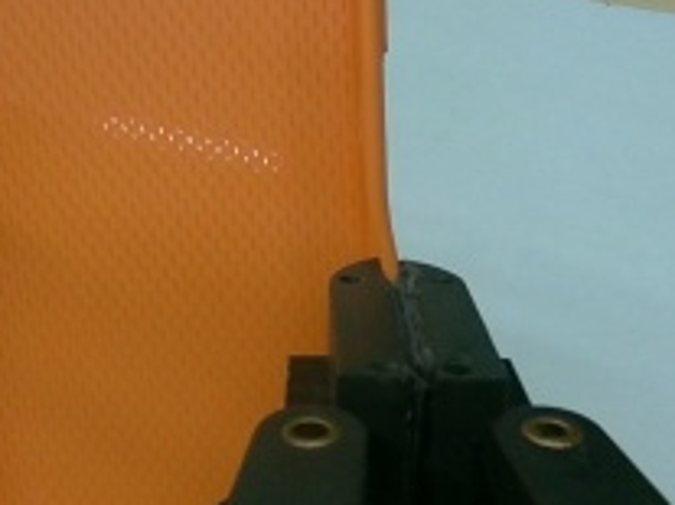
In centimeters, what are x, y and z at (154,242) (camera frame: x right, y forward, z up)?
(-2.9, 11.3, 0.2)

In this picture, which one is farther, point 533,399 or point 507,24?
point 507,24

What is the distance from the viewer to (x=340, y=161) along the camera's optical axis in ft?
0.331

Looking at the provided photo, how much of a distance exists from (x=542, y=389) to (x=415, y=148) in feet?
0.434

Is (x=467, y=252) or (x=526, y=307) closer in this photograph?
(x=526, y=307)

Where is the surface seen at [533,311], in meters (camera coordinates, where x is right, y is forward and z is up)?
(0.067, 0.242, -0.020)

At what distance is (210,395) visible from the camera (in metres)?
0.121

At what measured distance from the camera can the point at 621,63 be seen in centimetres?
34.3

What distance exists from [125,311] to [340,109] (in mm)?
51

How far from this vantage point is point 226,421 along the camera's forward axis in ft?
0.402

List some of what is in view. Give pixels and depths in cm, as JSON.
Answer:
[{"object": "case", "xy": [115, 213], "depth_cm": 11.3}]

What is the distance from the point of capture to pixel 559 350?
0.755ft

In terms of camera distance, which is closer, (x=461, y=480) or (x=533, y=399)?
(x=461, y=480)

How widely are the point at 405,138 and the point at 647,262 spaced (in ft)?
0.387

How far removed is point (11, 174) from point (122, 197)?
0.019m

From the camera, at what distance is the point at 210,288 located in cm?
11.3

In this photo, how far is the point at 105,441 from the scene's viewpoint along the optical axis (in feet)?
0.423

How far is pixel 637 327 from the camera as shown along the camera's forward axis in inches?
9.17
